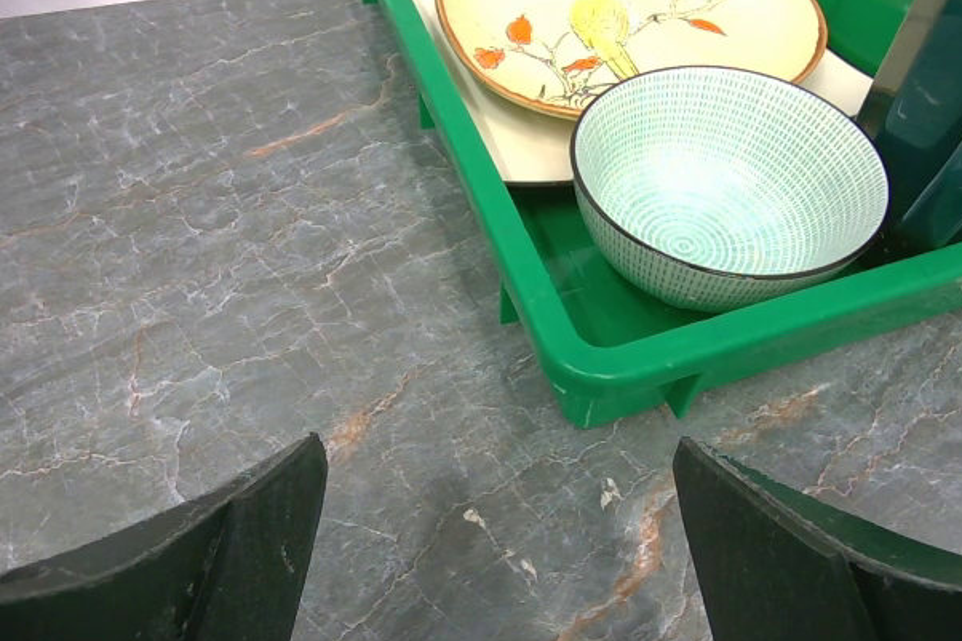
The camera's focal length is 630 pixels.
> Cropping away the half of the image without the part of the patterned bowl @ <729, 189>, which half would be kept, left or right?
right
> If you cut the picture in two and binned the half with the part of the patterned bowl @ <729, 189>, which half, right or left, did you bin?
right
